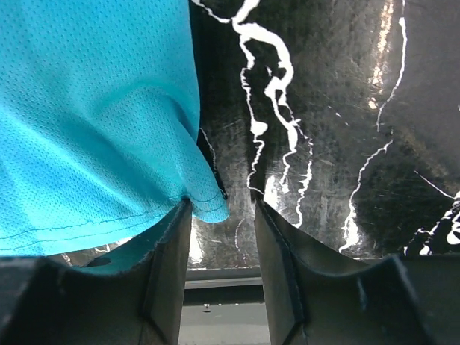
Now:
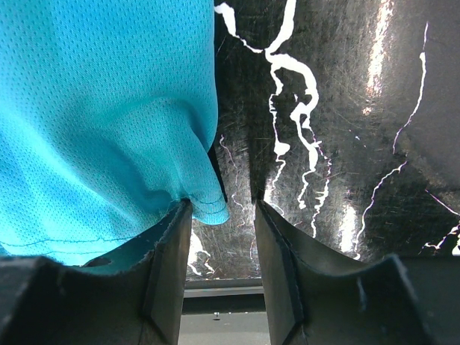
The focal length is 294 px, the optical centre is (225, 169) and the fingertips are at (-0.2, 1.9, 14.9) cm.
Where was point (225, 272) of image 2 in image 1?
[211, 261]
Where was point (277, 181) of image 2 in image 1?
[257, 163]
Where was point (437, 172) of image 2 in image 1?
[426, 151]
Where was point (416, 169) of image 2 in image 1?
[403, 149]
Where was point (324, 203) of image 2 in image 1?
[308, 187]
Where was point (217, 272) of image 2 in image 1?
[204, 262]
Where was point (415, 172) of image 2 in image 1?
[402, 152]
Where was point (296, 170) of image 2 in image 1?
[276, 151]
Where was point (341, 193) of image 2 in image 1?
[325, 175]
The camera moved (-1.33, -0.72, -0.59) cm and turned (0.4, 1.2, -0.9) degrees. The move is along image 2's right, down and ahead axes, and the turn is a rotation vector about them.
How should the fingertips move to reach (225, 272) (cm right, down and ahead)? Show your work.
Match in image 1: (211, 261)
Lens distortion: small
Corrected for the turn = (211, 261) rotated by (-0.4, -1.2, 0.9) degrees = (203, 263)
Shift in x = 203 - 225 = -22 px
Pixels from centre = 203 - 225 = -22 px
Depth = (focal length · move right - pixels from centre · move ahead) / shift = (294 · (-1.33) - (-22) · (-0.59)) / (-22) = (-391.02 - 12.98) / (-22) = -404 / (-22) = 18.4 cm
Right of the camera = (x - centre x) · depth / focal length = (225 - 225) · 18.4 / 294 = 0.0 cm
Down from the camera = (y - centre y) · depth / focal length = (272 - 169) · 18.4 / 294 = 6.4 cm
From the fingertips = (right, down, depth) - fingertips = (0.0, 6.4, 18.4) - (-0.2, 1.9, 14.9) = (0.2, 4.5, 3.5) cm
Between the fingers? no
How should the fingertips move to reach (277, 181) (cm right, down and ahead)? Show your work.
Match in image 1: (257, 163)
Lens distortion: small
Corrected for the turn = (257, 163) rotated by (-0.4, -1.2, 0.9) degrees = (251, 166)
Shift in x = 251 - 277 = -26 px
Pixels from centre = 251 - 225 = 26 px
Depth = (focal length · move right - pixels from centre · move ahead) / shift = (294 · (-1.33) - 26 · (-0.59)) / (-26) = (-391.02 - (-15.34)) / (-26) = -375.68 / (-26) = 14.4 cm
Right of the camera = (x - centre x) · depth / focal length = (277 - 225) · 14.4 / 294 = 2.5 cm
Down from the camera = (y - centre y) · depth / focal length = (181 - 169) · 14.4 / 294 = 0.6 cm
From the fingertips = (right, down, depth) - fingertips = (2.5, 0.6, 14.4) - (-0.2, 1.9, 14.9) = (2.7, -1.3, -0.5) cm
Between the fingers? maybe
